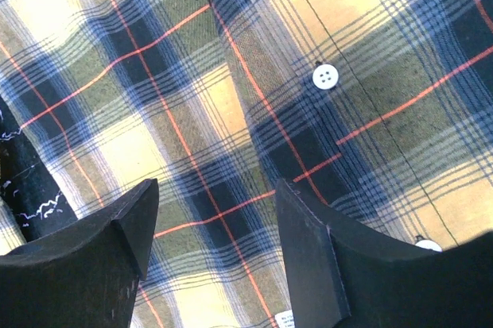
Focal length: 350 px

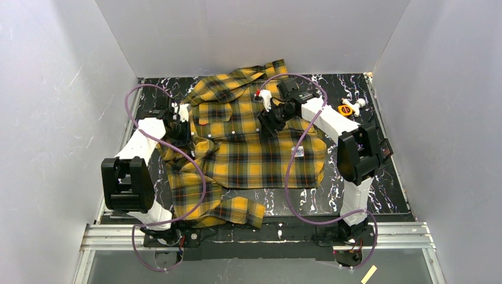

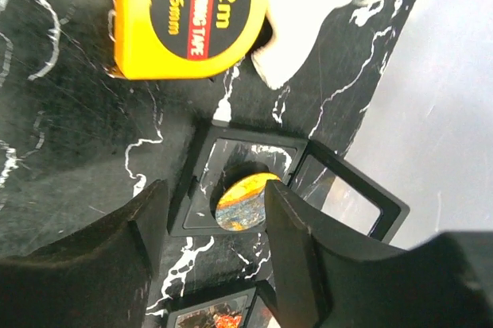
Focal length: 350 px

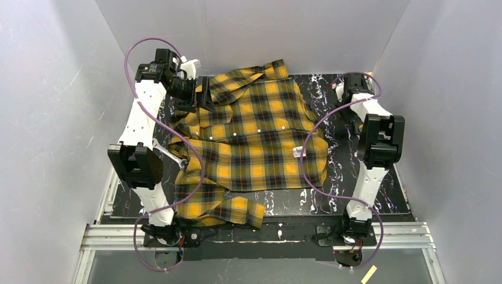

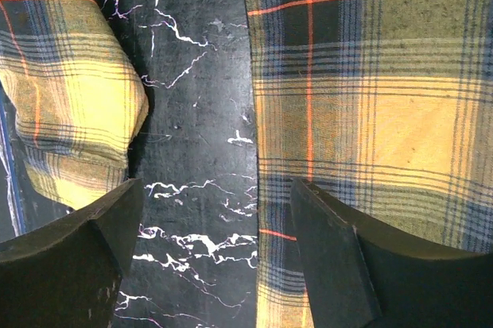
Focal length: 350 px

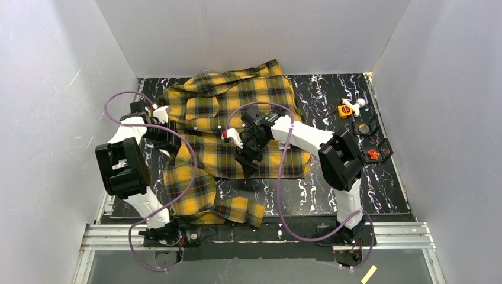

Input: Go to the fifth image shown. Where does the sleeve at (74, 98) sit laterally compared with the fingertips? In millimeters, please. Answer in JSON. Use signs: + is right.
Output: {"right_mm": -84}
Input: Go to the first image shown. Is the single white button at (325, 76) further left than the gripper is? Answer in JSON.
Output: {"answer": false}
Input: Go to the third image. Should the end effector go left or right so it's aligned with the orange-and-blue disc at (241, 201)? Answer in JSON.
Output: {"answer": "right"}
